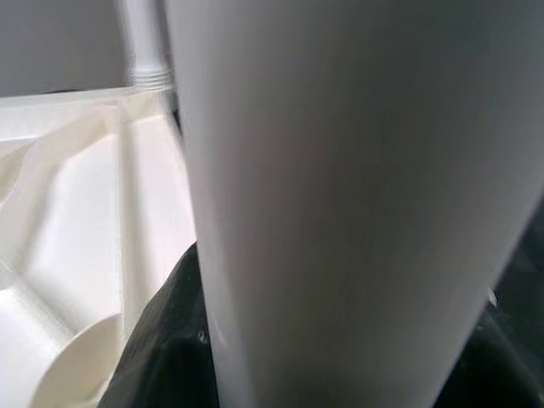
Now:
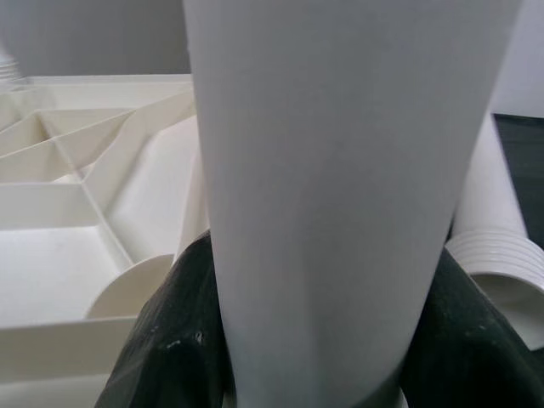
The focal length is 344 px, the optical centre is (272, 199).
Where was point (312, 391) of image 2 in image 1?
out of view
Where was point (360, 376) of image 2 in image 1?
out of view
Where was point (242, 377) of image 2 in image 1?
out of view
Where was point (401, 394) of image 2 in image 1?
out of view
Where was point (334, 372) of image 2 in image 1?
out of view
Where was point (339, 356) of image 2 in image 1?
out of view
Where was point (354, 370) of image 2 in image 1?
out of view
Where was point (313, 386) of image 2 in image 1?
out of view
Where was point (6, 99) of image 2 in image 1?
out of view
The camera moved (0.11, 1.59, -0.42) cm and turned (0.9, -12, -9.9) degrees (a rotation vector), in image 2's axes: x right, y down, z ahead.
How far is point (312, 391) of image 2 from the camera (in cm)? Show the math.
Same point in image 1: out of view, so can't triangulate
Depth by eye ≈ 5.7 cm
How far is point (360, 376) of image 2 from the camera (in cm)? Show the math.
Same point in image 1: out of view, so can't triangulate
Depth by eye ≈ 5.7 cm
